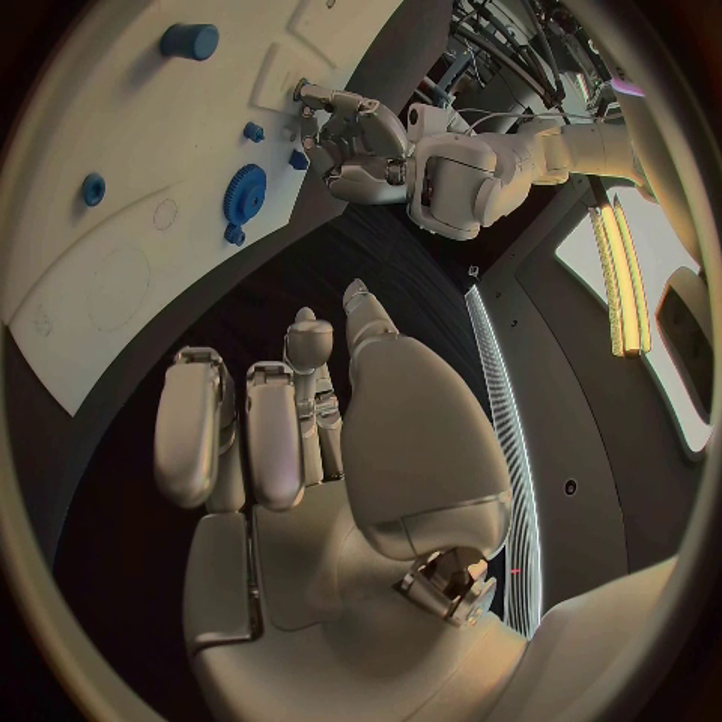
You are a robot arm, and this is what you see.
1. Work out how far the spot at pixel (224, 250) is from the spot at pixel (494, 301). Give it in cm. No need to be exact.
around 280 cm
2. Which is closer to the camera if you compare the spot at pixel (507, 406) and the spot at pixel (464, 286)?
the spot at pixel (507, 406)
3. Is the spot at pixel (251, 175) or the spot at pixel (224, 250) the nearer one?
the spot at pixel (251, 175)
